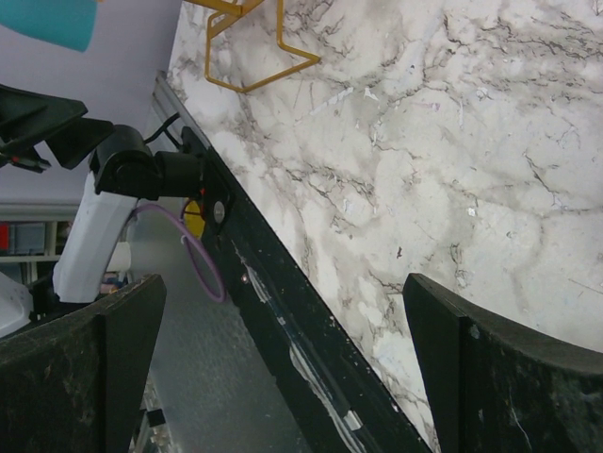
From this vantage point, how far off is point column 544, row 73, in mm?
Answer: 224 mm
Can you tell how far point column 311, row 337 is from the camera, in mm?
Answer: 395 mm
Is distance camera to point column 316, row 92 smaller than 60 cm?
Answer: yes
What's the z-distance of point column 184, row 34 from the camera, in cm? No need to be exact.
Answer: 65 cm
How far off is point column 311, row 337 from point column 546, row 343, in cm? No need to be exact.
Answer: 33 cm
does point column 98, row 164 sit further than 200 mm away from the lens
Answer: yes
